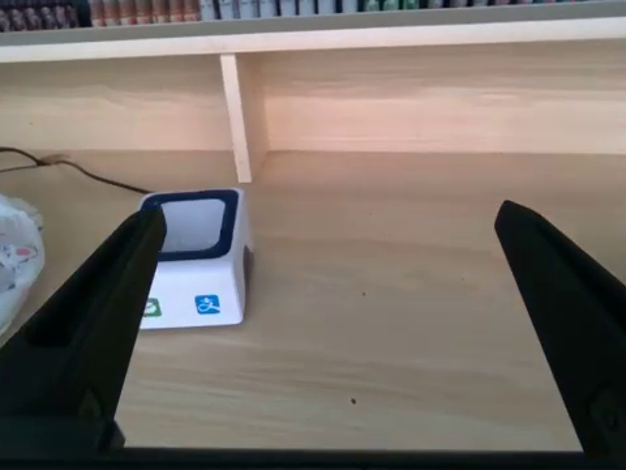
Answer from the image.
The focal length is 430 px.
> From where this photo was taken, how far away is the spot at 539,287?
Close to 0.104 meters.
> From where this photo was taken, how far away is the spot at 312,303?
Close to 0.343 meters.
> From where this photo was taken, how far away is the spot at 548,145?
Close to 0.578 meters.
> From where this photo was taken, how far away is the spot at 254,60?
Close to 0.552 meters.
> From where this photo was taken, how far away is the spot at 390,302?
Close to 0.342 meters.
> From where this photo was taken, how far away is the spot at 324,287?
Close to 0.358 meters.
